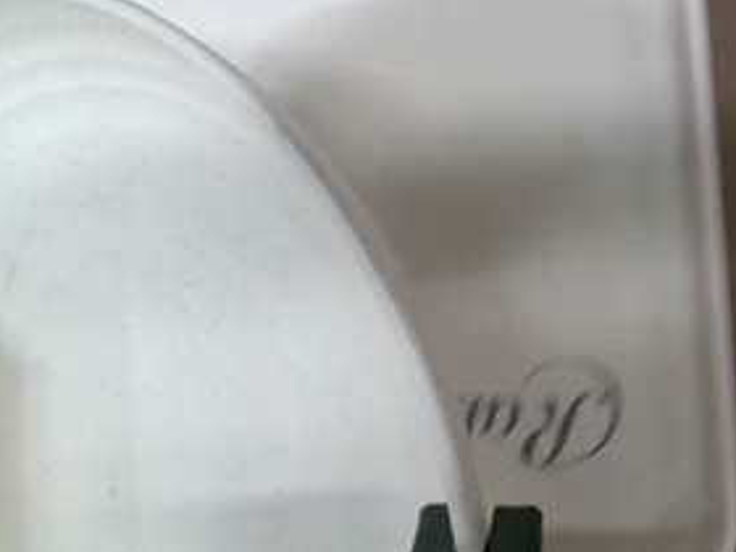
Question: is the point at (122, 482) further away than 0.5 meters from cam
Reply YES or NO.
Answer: NO

